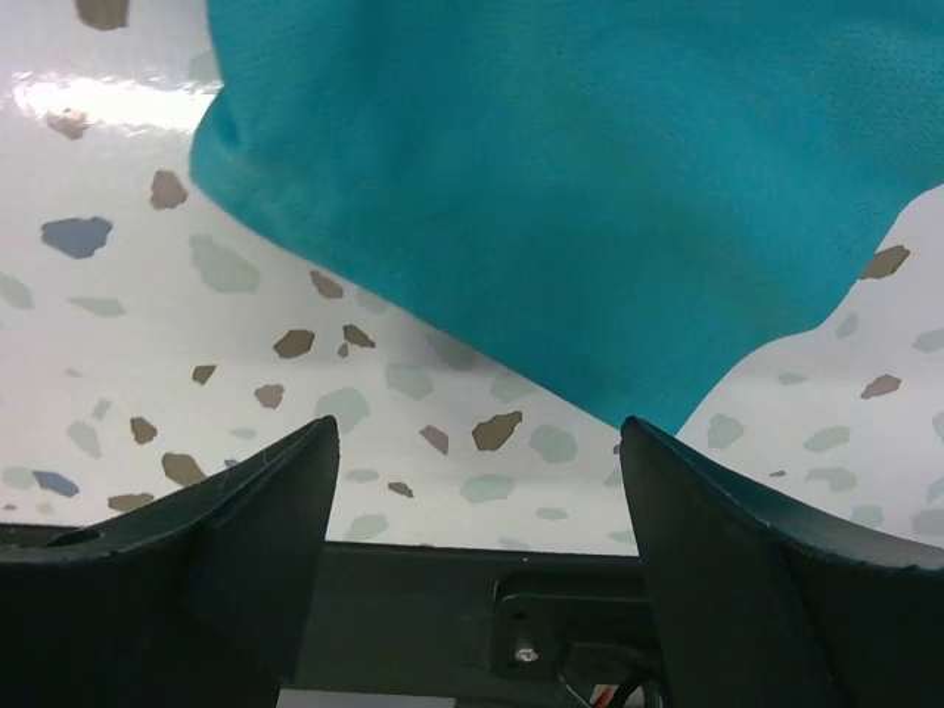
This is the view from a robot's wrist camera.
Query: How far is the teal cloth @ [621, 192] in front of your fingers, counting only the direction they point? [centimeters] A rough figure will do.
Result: Something like 4 cm.
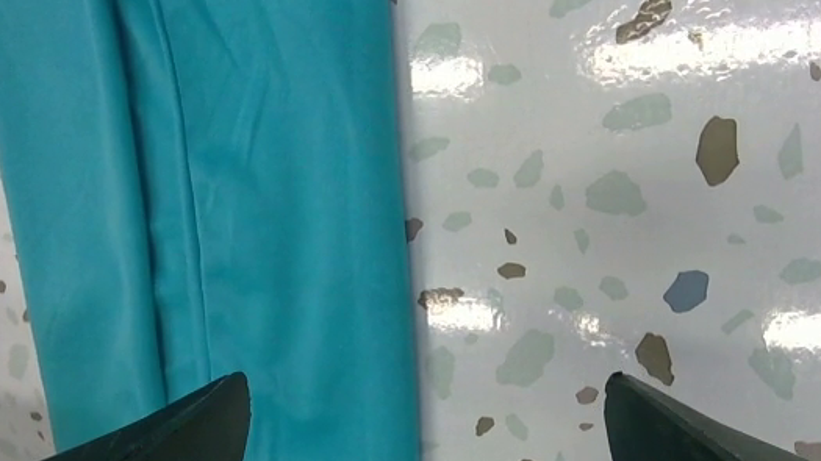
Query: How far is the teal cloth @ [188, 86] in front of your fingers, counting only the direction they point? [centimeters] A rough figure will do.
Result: Something like 16 cm.
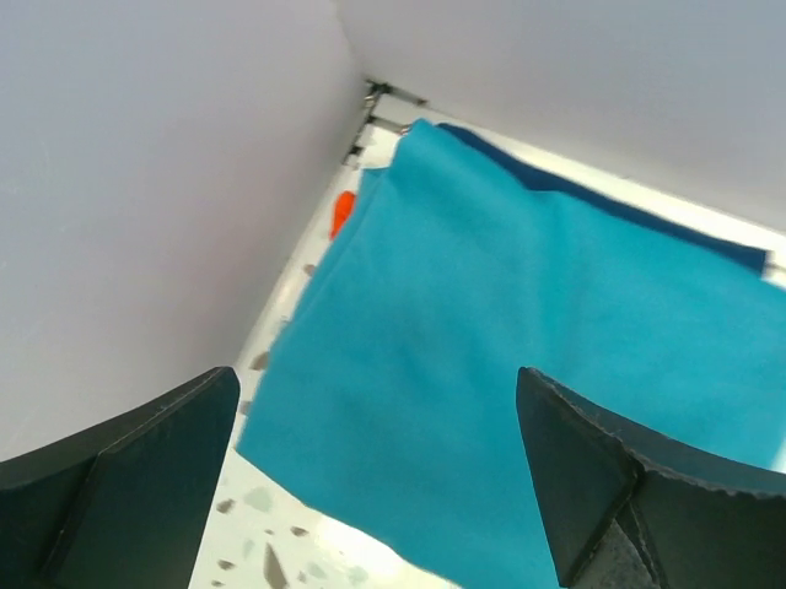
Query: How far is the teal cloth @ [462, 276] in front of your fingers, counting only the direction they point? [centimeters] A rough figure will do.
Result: Something like 11 cm.
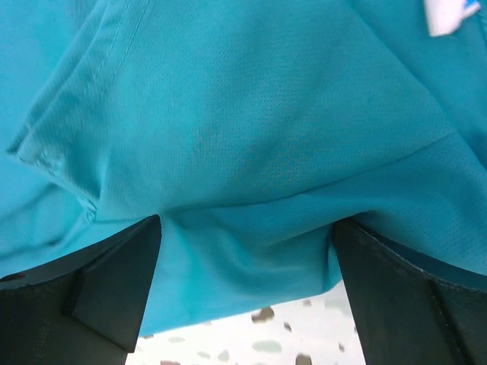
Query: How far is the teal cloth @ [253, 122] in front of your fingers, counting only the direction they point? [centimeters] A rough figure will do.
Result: Something like 2 cm.
